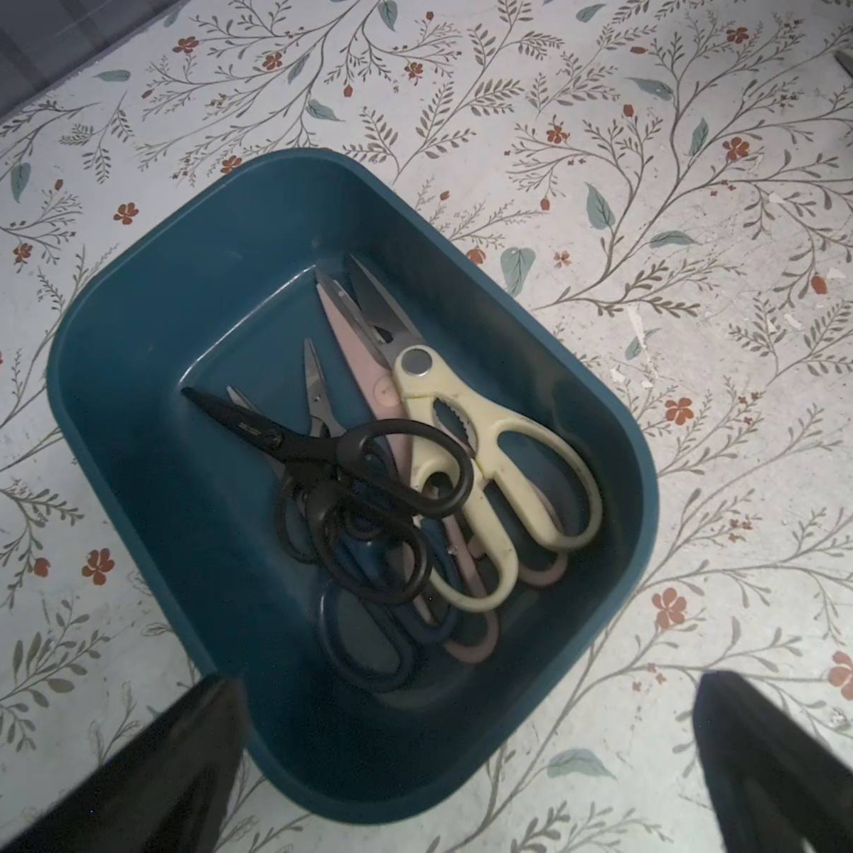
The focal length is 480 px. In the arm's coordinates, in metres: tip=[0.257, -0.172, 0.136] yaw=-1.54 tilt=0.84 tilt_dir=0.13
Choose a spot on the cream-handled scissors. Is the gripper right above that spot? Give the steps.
Cream-handled scissors: at (424, 377)
Spot straight below the gripper: (495, 655)
Gap right in the picture ≈ -0.030 m
Gap up in the picture ≈ 0.118 m
Picture right, in the arm's axes = (cos(yaw), sin(yaw)) = (cos(-1.54), sin(-1.54)) = (0.031, -1.000)
Picture up, in the arm's axes = (-sin(yaw), cos(yaw)) = (1.000, 0.031)
Move = gap right × picture right + gap up × picture up = -0.030 × (0.031, -1.000) + 0.118 × (1.000, 0.031) = (0.117, 0.034) m
Goal = tip + move = (0.257, -0.172) + (0.117, 0.034) = (0.374, -0.138) m
Length of the move = √(0.117² + 0.034²) = 0.122 m
Lined up (within 0.02 m)? 0.122 ≥ 0.02, so no
